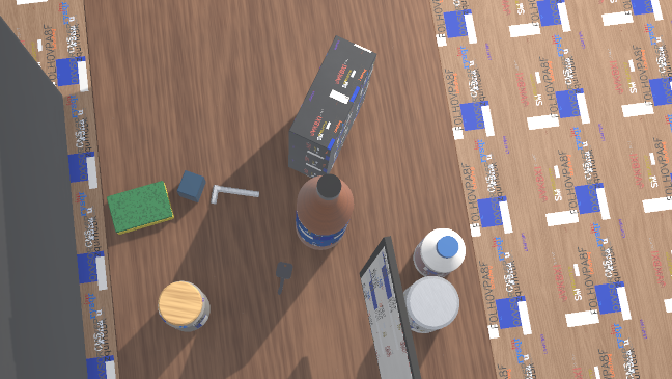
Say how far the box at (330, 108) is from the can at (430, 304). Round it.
0.3 m.

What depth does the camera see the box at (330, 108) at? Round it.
1.3 m.

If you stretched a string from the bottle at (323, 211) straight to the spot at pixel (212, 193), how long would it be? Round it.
0.3 m.

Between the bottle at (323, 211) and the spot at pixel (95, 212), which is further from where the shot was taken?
The spot at pixel (95, 212).

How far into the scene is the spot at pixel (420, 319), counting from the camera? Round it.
1.3 m.

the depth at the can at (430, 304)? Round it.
1.3 m.

